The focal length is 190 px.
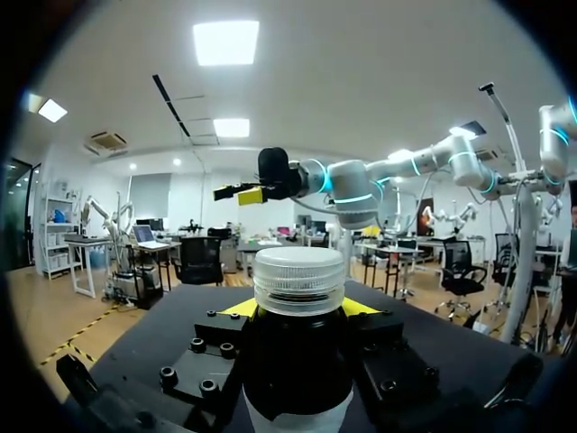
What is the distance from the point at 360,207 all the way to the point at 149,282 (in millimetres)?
2775

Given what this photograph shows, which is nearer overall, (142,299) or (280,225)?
(142,299)

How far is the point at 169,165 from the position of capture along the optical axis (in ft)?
11.314

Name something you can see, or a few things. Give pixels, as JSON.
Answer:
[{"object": "cap", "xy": [299, 279]}]

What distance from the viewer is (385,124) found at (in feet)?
7.742

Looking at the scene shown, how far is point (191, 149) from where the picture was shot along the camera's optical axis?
2.919 m

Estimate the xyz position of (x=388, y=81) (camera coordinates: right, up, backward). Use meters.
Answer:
(0.994, 1.503, -1.435)

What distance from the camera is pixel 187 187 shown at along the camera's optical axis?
161.26 inches

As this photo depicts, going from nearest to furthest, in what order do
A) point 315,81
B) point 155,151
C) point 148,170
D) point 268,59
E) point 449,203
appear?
point 268,59, point 315,81, point 155,151, point 148,170, point 449,203

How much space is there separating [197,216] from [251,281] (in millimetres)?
2214

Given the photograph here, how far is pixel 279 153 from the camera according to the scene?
1.216 feet

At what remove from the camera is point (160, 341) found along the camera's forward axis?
0.798 ft

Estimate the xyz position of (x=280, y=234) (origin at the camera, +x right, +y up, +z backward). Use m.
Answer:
(-0.312, -0.273, -4.367)

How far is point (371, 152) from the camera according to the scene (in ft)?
11.232

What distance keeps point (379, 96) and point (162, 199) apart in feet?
16.062

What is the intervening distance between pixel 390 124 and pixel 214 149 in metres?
2.955

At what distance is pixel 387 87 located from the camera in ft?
5.025

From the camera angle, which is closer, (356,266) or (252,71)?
(252,71)
